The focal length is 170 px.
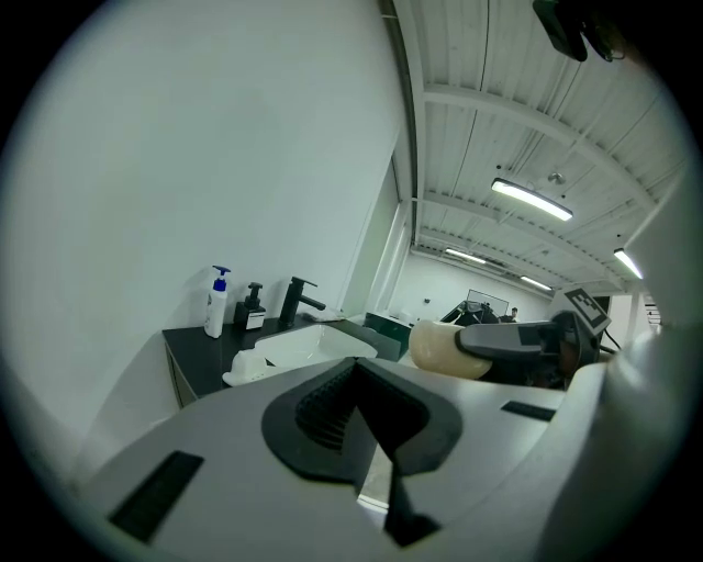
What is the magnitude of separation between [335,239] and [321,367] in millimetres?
815

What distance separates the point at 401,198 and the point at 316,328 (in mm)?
2748

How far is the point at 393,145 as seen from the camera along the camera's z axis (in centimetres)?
119.7

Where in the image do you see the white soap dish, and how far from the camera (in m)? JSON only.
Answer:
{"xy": [244, 371], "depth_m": 0.228}

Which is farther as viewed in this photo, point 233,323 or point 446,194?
point 446,194

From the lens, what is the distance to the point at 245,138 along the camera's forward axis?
29.2 cm

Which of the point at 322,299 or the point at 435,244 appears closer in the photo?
the point at 322,299

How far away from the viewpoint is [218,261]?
35.4cm

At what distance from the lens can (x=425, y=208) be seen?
3189 mm

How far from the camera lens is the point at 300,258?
65.3cm

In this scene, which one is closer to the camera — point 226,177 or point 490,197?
point 226,177

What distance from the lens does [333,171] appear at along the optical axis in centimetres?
64.9

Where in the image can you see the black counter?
[192,339]

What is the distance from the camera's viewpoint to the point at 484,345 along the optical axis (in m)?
0.12

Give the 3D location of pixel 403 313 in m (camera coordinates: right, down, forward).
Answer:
(1.365, 0.934, 4.233)

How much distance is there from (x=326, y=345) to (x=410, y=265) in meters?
3.98

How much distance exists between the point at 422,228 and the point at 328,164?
3928 millimetres

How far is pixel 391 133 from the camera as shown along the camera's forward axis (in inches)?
42.25

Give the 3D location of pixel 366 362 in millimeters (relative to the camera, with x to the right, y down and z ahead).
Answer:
(9, 55, 101)

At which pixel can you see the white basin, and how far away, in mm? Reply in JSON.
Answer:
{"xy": [317, 341], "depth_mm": 706}
